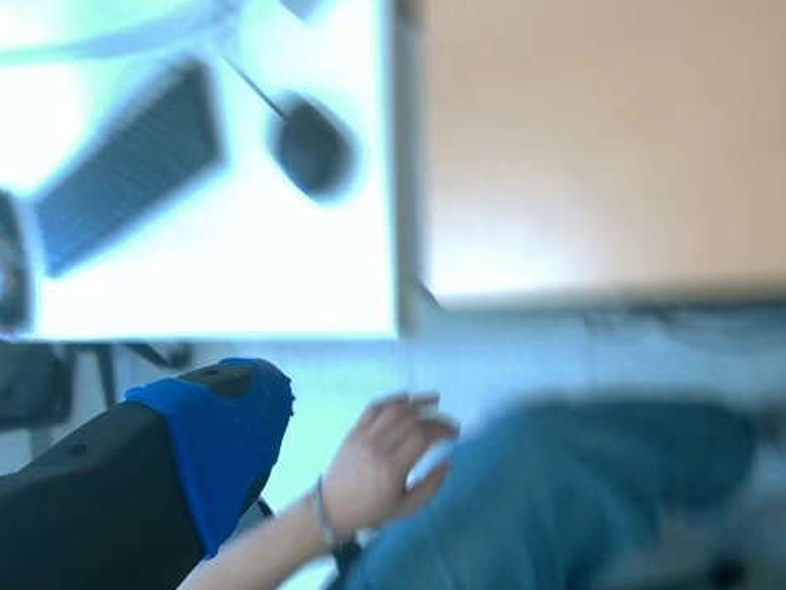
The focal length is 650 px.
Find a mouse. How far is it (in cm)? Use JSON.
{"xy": [310, 143], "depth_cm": 53.2}
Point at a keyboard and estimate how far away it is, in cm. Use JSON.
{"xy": [164, 140], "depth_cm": 66.7}
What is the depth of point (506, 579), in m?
0.666
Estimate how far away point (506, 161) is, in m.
0.459
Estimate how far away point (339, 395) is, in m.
1.560
